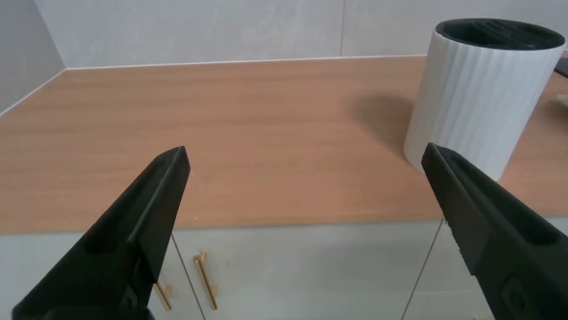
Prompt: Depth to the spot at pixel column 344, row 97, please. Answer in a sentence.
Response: The depth at the spot at pixel column 344, row 97 is 71.4 centimetres.

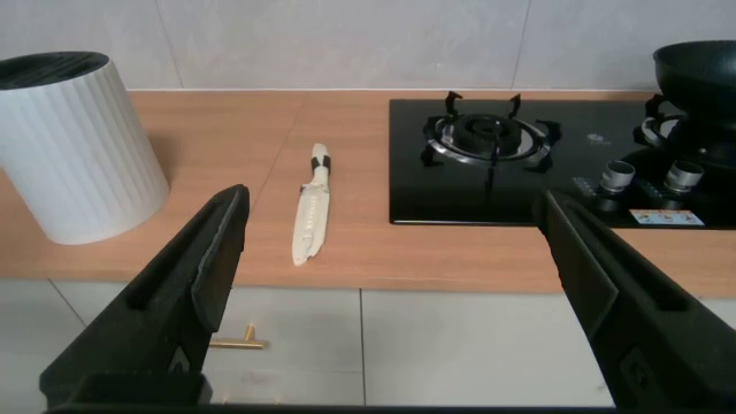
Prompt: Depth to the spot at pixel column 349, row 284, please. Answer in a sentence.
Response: The depth at the spot at pixel column 349, row 284 is 43.7 centimetres.

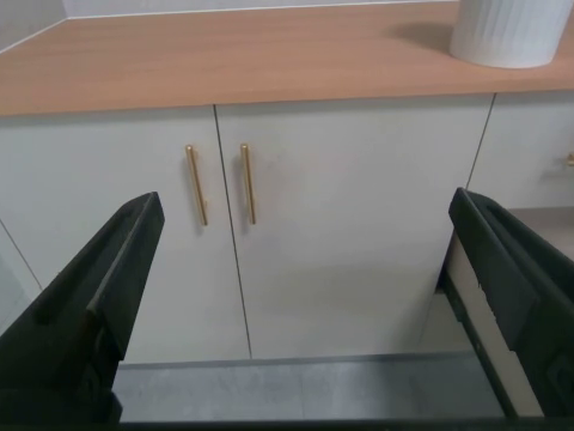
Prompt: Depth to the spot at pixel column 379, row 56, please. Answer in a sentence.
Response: The depth at the spot at pixel column 379, row 56 is 66.7 centimetres.

